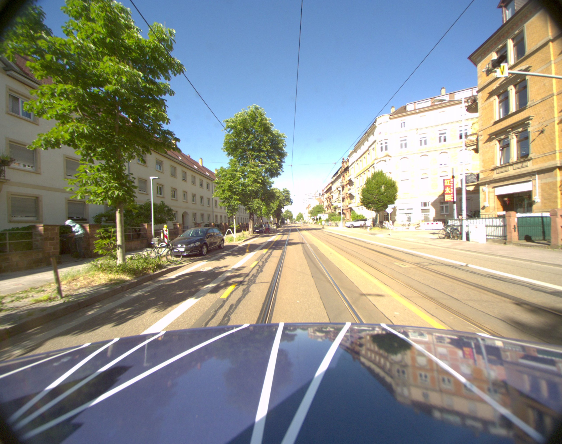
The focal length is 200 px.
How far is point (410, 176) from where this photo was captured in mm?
33852

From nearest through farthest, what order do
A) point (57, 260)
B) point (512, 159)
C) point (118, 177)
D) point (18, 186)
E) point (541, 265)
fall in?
point (118, 177)
point (541, 265)
point (57, 260)
point (18, 186)
point (512, 159)

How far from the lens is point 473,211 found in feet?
100

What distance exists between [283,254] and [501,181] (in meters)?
18.5

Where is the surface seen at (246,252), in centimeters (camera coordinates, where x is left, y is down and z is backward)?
(209, 166, -1156)

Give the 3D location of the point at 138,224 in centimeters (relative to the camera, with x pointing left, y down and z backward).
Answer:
(1079, 0, -1484)

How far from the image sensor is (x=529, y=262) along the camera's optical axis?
7.02 metres

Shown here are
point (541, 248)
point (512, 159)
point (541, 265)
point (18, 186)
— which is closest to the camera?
point (541, 265)

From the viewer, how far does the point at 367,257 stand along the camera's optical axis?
8899mm

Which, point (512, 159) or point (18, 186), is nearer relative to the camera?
point (18, 186)

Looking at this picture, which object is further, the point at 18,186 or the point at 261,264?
the point at 18,186

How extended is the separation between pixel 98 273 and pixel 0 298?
181 cm

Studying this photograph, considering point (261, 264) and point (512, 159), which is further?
point (512, 159)

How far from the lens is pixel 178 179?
2695 cm

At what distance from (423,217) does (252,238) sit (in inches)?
1176

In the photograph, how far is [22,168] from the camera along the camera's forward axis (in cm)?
1149

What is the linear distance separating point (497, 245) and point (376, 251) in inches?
242

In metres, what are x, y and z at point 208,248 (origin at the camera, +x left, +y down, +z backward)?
(4.00, 1.32, -10.71)

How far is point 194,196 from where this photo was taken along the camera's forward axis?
3169 centimetres

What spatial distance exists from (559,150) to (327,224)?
154 ft

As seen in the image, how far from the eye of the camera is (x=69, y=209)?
1385 centimetres

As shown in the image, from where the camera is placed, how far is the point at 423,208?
109 feet

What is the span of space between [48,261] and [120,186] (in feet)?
15.3
